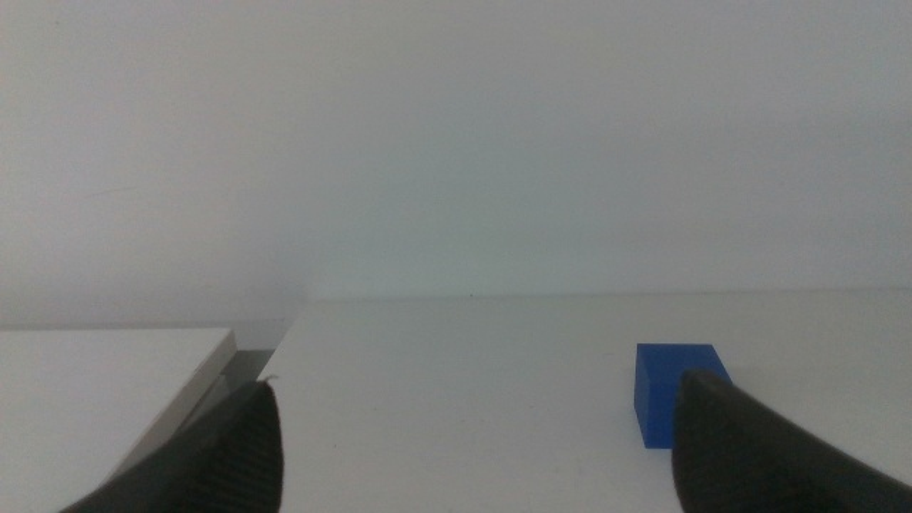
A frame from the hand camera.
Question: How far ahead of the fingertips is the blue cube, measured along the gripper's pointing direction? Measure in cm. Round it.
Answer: around 28 cm

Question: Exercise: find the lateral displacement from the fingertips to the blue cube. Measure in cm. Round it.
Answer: right: 14 cm

